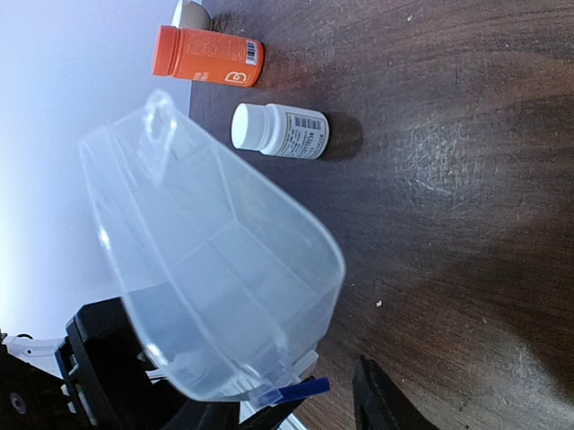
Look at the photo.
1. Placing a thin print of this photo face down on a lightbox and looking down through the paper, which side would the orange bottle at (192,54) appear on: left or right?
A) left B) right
B) right
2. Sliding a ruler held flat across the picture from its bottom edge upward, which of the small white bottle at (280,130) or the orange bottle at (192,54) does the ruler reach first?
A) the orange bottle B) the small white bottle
B) the small white bottle
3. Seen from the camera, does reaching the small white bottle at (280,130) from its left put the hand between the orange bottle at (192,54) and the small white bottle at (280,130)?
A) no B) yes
B) yes
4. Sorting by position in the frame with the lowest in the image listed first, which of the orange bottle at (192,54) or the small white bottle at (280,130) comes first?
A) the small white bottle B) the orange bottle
A) the small white bottle
